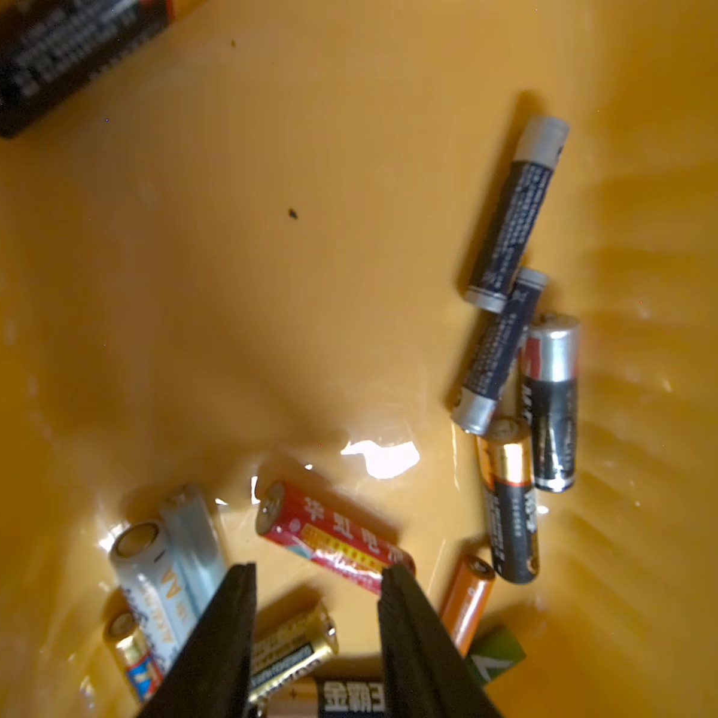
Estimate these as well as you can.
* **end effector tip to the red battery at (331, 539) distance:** 1.1cm
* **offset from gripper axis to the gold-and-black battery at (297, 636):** left 0.7cm, then down 3.0cm
